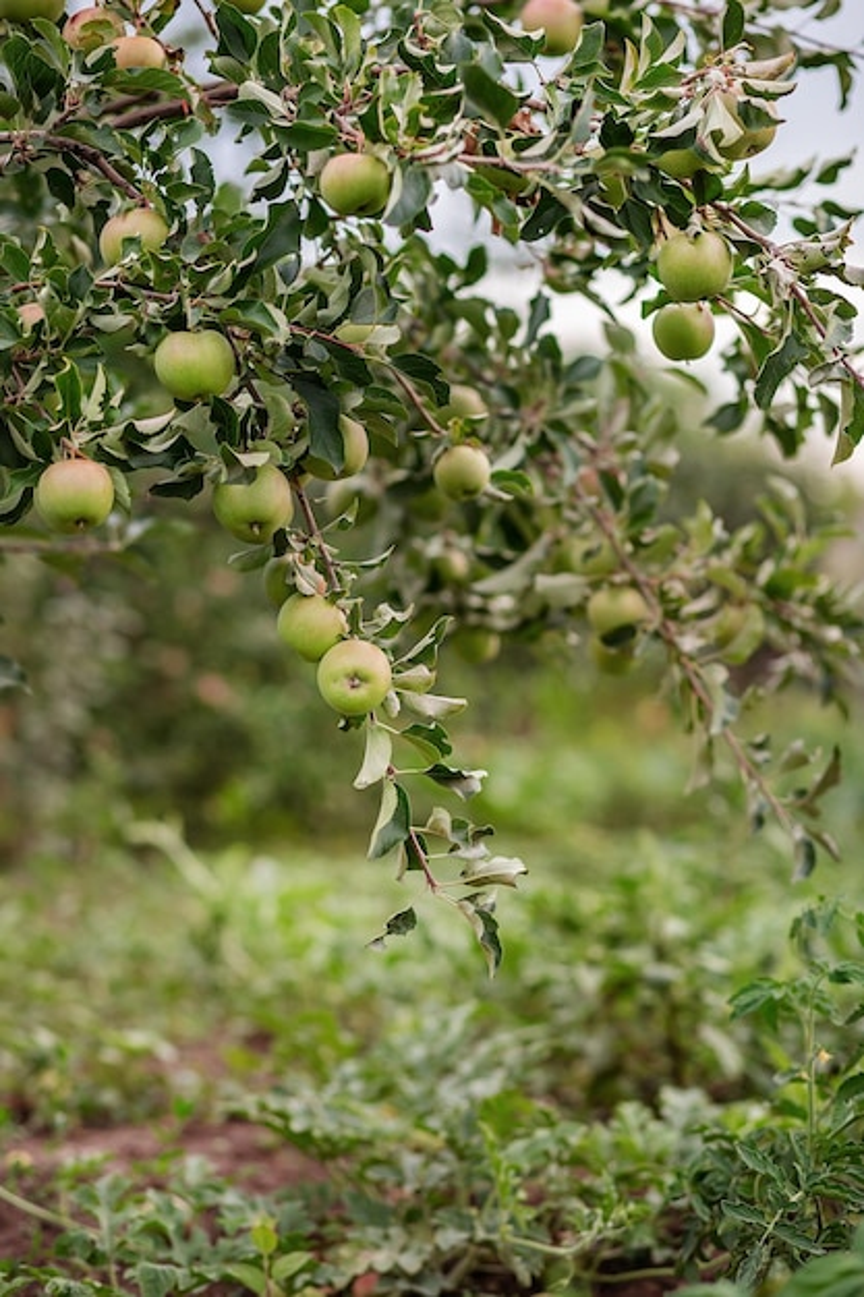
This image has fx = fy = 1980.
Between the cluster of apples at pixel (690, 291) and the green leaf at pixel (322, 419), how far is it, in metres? ~0.29 metres.
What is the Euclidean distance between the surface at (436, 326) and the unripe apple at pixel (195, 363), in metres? ~0.53 metres.
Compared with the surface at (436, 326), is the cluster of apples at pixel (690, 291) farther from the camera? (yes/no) No.
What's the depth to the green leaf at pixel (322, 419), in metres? ~1.51 metres.
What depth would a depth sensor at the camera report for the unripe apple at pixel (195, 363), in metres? ~1.46 metres.
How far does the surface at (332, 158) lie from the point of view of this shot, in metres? ~1.43 metres.
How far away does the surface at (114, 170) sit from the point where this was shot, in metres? ~1.57 metres.
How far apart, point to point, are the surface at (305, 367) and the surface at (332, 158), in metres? ~0.16 metres.
